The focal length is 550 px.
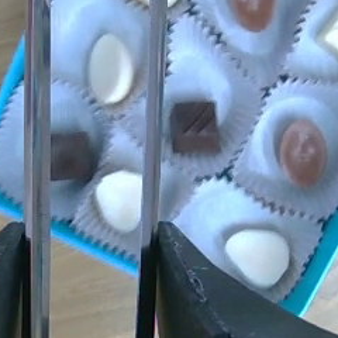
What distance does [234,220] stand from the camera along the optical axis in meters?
0.31

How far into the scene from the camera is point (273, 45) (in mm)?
295

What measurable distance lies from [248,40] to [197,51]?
27 millimetres

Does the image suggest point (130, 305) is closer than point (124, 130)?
No

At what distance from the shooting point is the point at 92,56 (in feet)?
0.99

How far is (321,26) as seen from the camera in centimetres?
29.3

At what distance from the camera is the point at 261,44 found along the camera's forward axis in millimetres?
297

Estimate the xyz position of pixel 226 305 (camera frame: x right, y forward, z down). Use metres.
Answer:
(0.009, 0.093, 0.022)

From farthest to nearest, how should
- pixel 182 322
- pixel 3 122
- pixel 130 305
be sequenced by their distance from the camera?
pixel 130 305
pixel 3 122
pixel 182 322

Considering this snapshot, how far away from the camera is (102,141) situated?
1.000 ft

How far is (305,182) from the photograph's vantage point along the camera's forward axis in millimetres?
314

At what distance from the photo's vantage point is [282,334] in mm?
79

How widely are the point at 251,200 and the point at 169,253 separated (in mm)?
191

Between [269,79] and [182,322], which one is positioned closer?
[182,322]

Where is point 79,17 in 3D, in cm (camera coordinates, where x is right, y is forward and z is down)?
(-4.9, 29.6, -8.3)

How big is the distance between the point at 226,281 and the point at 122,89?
0.21 m

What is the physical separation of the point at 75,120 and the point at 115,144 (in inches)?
1.02

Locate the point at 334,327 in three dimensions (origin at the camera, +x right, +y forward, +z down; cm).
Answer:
(9.7, 34.1, 9.4)

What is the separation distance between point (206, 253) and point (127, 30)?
0.432 ft

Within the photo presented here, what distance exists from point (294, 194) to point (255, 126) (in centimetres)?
4.5

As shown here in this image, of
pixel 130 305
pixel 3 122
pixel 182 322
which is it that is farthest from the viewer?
pixel 130 305

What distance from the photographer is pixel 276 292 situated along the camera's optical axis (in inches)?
12.27

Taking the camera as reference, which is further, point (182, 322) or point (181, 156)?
point (181, 156)
